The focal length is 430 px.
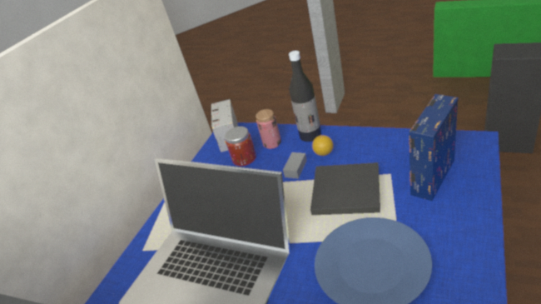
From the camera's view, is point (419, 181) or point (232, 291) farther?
point (419, 181)

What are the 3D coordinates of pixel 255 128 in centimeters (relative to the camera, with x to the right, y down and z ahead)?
(-5.1, -8.3, 154.5)

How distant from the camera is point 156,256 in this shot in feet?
3.749

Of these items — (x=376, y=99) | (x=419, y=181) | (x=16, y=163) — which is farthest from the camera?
(x=376, y=99)

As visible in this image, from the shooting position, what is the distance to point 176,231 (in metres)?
1.200

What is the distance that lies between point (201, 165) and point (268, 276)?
0.312 meters

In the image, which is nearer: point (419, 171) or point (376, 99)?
point (419, 171)

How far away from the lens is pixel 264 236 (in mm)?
1064

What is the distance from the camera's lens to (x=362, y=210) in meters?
1.104

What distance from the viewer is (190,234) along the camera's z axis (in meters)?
1.180

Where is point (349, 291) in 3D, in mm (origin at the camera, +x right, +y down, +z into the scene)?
(174, 309, 931)

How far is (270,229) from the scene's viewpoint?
1047mm

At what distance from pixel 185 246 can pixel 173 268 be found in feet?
0.234

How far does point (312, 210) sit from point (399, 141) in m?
0.391

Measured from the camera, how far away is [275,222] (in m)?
1.031

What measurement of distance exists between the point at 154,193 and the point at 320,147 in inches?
22.06

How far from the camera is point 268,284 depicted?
0.993 metres
